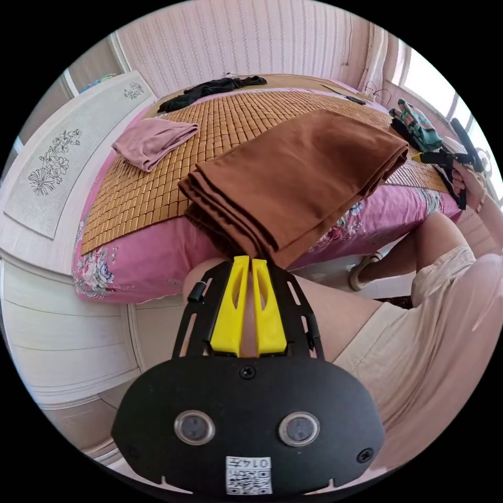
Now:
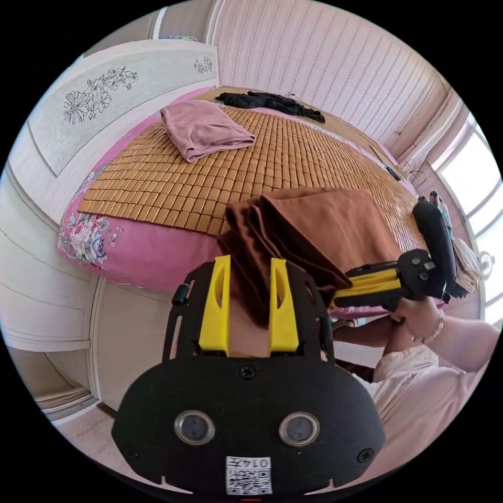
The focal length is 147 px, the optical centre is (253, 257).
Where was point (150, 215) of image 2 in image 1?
[132, 226]
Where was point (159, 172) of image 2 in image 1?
[130, 192]
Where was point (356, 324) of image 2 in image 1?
[380, 256]
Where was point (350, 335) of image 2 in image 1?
[377, 270]
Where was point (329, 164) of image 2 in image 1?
[277, 113]
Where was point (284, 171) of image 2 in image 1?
[232, 137]
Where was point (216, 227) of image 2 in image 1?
[183, 208]
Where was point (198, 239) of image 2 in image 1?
[172, 223]
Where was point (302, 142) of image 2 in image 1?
[245, 108]
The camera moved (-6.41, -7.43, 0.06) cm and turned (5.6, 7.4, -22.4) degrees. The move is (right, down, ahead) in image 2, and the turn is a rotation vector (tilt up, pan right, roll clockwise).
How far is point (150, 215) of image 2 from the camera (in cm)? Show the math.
Match in image 1: (132, 226)
Lens distortion: too large to triangulate
Estimated depth ≈ 25.1 cm
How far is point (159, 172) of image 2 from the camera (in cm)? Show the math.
Match in image 1: (130, 192)
Lens distortion: too large to triangulate
Estimated depth ≈ 29.5 cm
